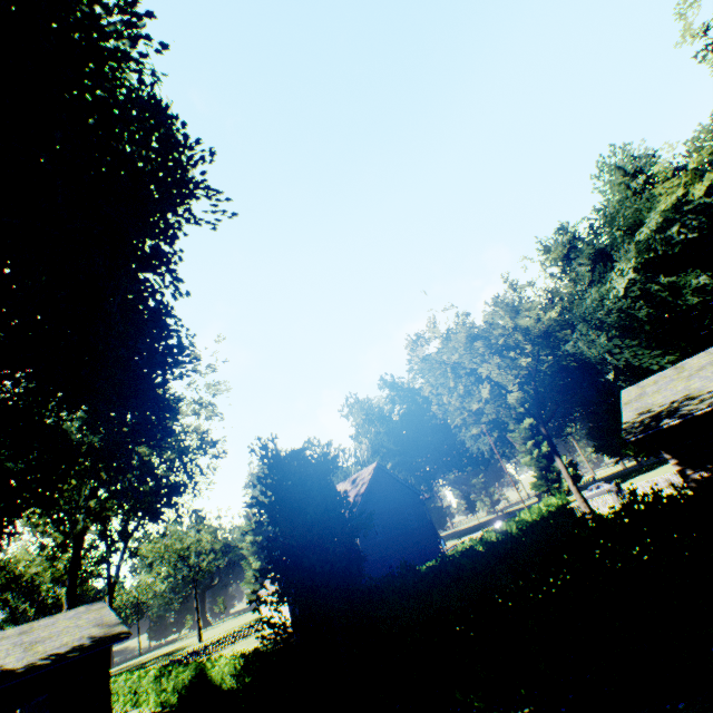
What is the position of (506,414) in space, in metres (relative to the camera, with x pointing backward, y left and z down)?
(-33.50, -14.08, 5.50)

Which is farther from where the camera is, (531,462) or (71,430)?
(531,462)

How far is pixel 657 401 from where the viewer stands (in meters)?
14.9

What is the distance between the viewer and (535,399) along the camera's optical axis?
33.8m

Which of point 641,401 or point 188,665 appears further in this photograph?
point 188,665

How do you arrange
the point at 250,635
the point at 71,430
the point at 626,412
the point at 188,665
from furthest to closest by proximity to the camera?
the point at 250,635 > the point at 188,665 > the point at 71,430 > the point at 626,412

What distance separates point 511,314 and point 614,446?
55.0 m

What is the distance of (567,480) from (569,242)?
4221 centimetres

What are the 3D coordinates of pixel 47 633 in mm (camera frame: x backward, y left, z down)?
(-17078, 14810, 13262)

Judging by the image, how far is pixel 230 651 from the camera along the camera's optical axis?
36.2 meters

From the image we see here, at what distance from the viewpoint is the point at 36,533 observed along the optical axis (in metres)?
25.3

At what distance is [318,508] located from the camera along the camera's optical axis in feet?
36.9

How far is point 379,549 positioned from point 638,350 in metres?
46.4

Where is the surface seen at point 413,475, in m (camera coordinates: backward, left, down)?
(-71.31, -11.48, 23.73)

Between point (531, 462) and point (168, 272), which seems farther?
point (531, 462)

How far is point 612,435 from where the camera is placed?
68438 millimetres

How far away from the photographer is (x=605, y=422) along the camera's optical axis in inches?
2675

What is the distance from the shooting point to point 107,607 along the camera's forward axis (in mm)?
19438

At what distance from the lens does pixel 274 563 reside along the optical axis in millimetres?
11961

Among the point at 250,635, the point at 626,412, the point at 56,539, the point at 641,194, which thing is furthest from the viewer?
the point at 641,194

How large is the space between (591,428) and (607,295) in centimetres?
3429

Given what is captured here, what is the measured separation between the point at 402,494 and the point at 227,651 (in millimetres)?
24207

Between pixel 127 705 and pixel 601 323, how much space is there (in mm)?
61728
